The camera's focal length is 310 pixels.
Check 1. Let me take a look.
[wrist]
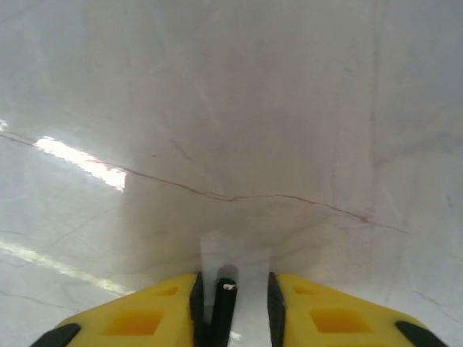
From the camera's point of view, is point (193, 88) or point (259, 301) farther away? Point (259, 301).
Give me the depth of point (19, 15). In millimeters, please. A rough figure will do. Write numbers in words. Sixty-one millimetres.
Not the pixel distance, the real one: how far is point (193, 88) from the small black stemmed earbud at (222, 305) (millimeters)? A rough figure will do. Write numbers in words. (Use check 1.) Sixty-three millimetres.
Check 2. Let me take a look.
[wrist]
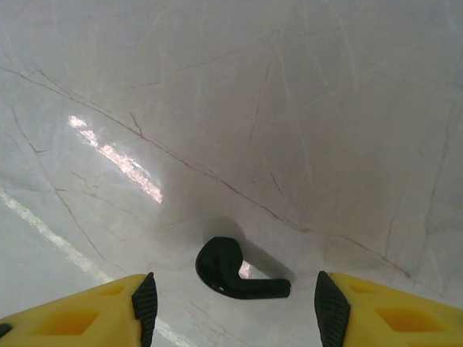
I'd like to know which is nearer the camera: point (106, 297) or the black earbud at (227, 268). Point (106, 297).
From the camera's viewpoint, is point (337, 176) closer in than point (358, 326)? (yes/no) No.
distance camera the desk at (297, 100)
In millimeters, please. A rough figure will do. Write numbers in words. Eighty-nine millimetres.
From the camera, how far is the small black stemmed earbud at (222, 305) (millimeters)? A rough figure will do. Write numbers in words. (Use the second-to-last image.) Ninety-three millimetres.
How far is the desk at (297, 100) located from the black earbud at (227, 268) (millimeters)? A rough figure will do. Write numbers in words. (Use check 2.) Fifty-seven millimetres.
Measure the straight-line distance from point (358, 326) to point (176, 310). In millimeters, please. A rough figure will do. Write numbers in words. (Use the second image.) Seventy-five millimetres.
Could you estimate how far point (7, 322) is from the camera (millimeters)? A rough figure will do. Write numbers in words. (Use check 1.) Ninety-six millimetres.
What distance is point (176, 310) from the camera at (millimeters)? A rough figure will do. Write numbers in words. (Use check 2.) One hundred eighteen millimetres.
